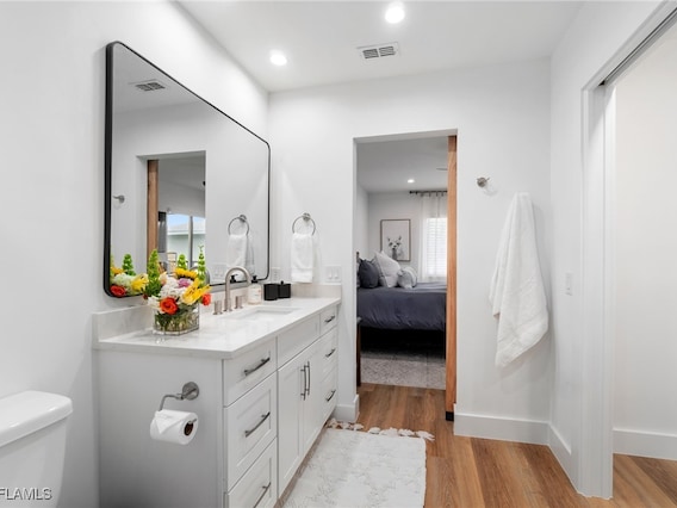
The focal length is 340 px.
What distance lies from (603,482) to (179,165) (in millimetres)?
2710

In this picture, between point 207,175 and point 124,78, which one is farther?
point 207,175

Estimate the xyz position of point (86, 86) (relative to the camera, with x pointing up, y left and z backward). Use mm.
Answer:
(642, 962, -1356)

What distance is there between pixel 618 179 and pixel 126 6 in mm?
2722

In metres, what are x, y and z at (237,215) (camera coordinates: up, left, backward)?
(0.26, 0.66, -2.30)

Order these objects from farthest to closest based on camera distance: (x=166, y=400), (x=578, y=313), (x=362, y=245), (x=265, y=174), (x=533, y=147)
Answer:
(x=362, y=245) → (x=265, y=174) → (x=533, y=147) → (x=578, y=313) → (x=166, y=400)

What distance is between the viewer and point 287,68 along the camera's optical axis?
2.41 meters

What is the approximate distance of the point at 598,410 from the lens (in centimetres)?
170

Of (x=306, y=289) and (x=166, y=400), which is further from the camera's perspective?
(x=306, y=289)

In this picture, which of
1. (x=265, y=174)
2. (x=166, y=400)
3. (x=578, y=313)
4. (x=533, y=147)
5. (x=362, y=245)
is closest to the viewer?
(x=166, y=400)

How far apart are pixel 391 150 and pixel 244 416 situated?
365 centimetres

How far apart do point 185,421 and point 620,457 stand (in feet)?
8.00

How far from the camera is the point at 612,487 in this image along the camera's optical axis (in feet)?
5.63

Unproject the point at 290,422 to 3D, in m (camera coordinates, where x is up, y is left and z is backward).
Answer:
(-0.83, 0.23, -1.70)

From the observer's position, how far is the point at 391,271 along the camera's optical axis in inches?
190

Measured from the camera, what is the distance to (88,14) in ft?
4.45

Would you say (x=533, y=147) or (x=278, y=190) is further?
(x=278, y=190)

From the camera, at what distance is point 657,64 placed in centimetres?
196

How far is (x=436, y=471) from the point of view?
6.32ft

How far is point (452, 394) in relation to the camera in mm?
2520

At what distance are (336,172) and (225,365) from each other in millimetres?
1732

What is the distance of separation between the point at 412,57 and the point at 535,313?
1.81 m

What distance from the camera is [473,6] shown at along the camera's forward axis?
1.78 metres
